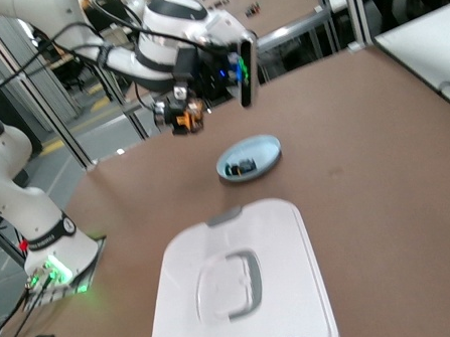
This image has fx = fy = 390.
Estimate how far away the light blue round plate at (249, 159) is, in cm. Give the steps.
Actual size ≈ 18.5 cm
Opposite edges: (219, 174), (280, 143)
Size in pixels = √((280 - 219)² + (174 - 143)²) = 68 px
Depth = focal length × actual size / size in pixels = 390 × 18.5 / 68 = 106.1 cm
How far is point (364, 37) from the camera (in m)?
1.32
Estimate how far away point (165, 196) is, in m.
1.14
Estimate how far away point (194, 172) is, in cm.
118.1
